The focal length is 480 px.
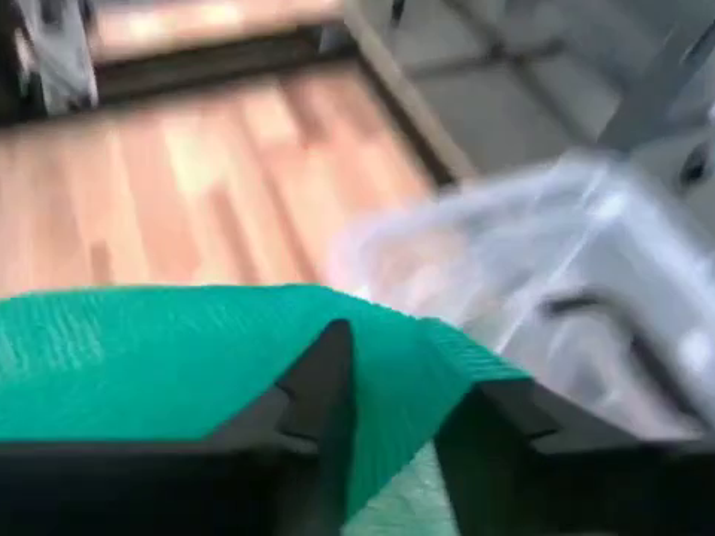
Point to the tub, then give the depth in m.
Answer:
[599,283], 0.270 m

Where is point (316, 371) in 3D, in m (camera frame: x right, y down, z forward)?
(-0.007, 0.016, 0.076)

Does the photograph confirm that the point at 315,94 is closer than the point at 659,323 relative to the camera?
No

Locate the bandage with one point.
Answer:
(122, 358)

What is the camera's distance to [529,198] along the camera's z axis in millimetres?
273

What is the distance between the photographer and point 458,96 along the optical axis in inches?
73.26

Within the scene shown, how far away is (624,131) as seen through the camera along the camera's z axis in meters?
1.148

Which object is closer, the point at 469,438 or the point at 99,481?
the point at 99,481

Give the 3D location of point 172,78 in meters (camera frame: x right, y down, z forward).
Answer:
(-0.201, -0.206, 0.509)

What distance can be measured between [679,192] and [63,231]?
1847 millimetres

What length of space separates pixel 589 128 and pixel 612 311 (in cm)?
180.2

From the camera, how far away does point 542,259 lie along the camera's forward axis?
26.9 cm

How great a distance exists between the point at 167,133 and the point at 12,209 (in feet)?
0.516

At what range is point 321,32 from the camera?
1.861 ft

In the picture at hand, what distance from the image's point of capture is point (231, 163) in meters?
0.467

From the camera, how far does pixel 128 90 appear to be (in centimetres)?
49.5

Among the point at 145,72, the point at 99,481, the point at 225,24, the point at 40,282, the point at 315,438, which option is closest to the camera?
the point at 99,481

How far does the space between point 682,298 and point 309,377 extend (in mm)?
237

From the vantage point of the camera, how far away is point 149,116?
492 mm
